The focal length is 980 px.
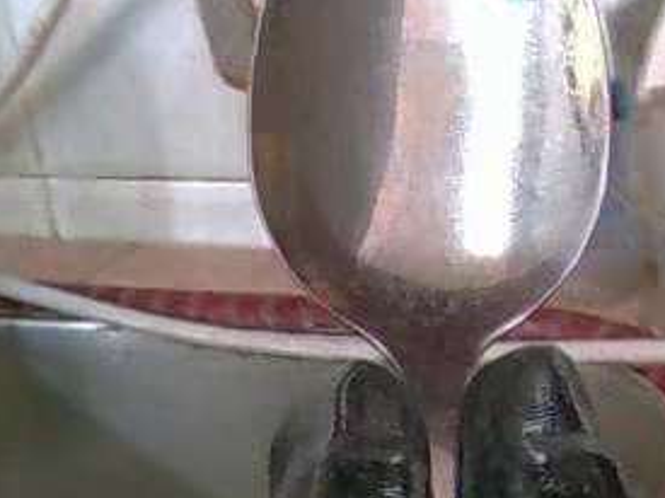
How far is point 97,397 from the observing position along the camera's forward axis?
481mm

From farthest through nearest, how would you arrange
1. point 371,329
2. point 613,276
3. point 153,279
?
point 153,279, point 613,276, point 371,329

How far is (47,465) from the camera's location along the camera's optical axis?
19.79 inches

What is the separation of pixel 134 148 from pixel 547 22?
1.445 ft

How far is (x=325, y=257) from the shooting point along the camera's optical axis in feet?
0.379

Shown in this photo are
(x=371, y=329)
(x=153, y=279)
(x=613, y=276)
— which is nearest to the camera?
(x=371, y=329)

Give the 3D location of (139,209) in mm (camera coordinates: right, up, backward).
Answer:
(-107, 21, -550)

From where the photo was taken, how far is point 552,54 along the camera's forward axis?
0.388 ft

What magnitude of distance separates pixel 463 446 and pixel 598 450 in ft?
0.053

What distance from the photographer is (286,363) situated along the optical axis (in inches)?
17.03

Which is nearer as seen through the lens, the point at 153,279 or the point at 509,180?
the point at 509,180

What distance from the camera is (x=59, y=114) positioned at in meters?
0.546

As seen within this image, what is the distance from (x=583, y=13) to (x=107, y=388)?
1.300 feet

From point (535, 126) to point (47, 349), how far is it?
15.99 inches

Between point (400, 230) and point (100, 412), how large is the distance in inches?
15.65

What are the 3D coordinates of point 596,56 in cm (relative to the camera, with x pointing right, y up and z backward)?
(3.2, 2.3, -11.8)

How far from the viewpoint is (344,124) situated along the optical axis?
0.384 feet

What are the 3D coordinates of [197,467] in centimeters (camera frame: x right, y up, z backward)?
(-6.7, -10.8, -47.4)

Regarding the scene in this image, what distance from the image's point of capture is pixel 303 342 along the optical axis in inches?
16.74

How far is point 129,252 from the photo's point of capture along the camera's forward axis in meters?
0.542

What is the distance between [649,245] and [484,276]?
277 mm

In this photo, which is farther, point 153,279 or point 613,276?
point 153,279
